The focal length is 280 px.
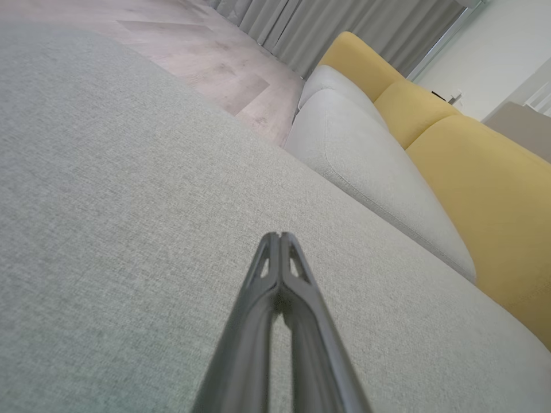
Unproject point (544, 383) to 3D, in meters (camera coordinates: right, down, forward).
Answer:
(0.369, 0.243, 0.349)

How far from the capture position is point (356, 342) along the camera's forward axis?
7.78 inches

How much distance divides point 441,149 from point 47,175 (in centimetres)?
148.5

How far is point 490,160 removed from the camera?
1002 millimetres

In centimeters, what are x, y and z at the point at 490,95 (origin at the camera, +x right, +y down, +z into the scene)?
(135.0, -70.0, 173.2)

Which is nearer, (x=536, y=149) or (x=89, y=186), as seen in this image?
(x=89, y=186)

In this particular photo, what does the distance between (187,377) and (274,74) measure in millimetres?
2754

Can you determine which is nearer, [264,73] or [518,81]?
[518,81]

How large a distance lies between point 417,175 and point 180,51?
54.69 inches

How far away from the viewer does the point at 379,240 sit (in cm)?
34.8

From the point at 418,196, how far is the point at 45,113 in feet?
2.602

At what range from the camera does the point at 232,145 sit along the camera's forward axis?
308 millimetres

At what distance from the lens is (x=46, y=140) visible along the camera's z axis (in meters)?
0.172

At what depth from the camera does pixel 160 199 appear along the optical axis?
0.620ft

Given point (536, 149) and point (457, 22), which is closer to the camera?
point (536, 149)

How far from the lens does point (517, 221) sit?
76.8cm

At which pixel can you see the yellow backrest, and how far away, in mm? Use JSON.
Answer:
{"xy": [513, 230], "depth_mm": 763}

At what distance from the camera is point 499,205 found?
855mm
